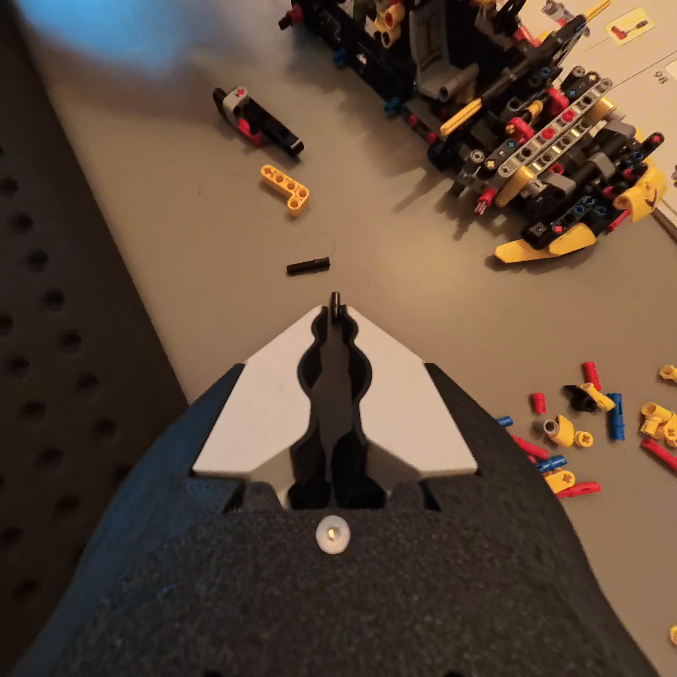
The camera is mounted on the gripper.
1. Is point (574, 268) further away from the camera than point (413, 640)? Return a boolean.
True
2. distance point (465, 251) and point (394, 593)
16.6 centimeters.
3. Point (293, 251) is how far from the camera?
16.2 centimeters.
4. depth from camera for point (394, 593)
4.3 centimeters.
5. Is point (125, 250) less than 8 centimeters away from where the picture was taken? Return a boolean.
False
6. depth from camera for point (465, 251)
16.6 centimeters.
7. What is the depth value of point (195, 174)?
16.8 centimeters.
